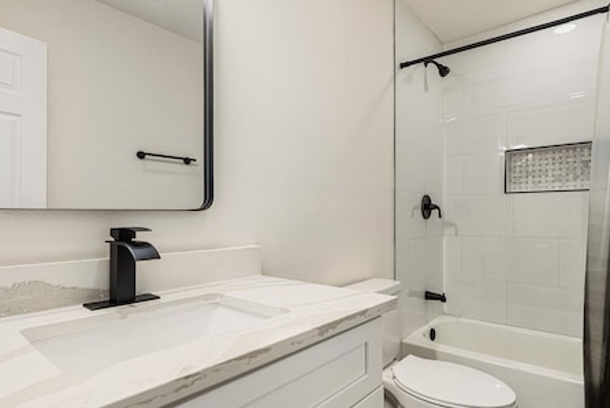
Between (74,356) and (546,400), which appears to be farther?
(546,400)

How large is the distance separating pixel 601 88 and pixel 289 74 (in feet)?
4.84

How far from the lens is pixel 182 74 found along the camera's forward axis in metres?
1.10

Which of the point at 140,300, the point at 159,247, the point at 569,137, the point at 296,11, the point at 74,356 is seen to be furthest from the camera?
the point at 569,137

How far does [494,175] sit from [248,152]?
1.81 m

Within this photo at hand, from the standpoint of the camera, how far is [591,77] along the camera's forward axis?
2.04 m

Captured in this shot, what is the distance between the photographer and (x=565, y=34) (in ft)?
7.04

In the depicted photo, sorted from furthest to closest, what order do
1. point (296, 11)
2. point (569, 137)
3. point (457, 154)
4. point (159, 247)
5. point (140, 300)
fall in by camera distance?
point (457, 154), point (569, 137), point (296, 11), point (159, 247), point (140, 300)

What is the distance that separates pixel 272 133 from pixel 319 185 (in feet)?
1.04

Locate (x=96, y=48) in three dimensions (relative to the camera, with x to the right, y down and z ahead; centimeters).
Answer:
(-52, -39, 95)

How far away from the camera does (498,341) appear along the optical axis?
223 cm

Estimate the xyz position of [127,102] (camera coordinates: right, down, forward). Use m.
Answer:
(-0.47, -0.27, 0.99)

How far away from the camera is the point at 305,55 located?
1507mm

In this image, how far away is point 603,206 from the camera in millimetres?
1587

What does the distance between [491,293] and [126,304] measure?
2.25 meters

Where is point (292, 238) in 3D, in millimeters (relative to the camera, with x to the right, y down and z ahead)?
(-48, 136, 1407)

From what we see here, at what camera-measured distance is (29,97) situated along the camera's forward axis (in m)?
0.83

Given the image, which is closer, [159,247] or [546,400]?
[159,247]

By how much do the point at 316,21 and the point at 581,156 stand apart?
1.71 metres

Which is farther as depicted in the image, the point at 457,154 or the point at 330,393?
the point at 457,154

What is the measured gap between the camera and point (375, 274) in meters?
1.87

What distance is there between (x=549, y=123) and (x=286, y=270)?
1876 mm

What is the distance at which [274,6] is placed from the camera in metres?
1.38
